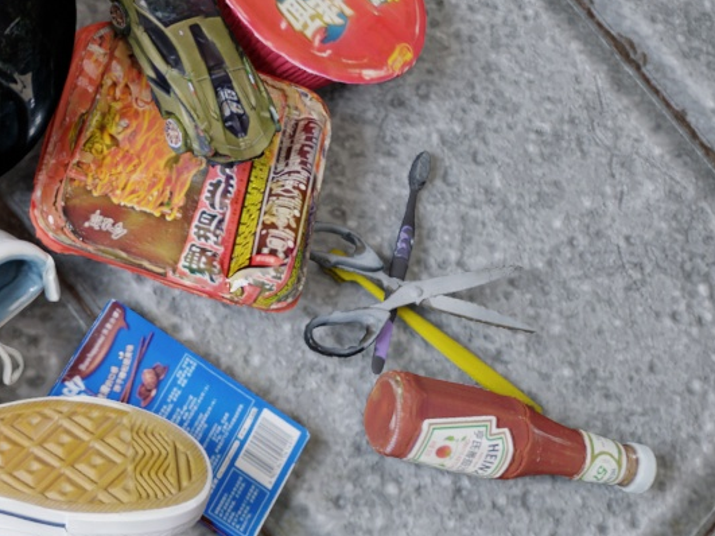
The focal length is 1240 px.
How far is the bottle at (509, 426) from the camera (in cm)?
83.6
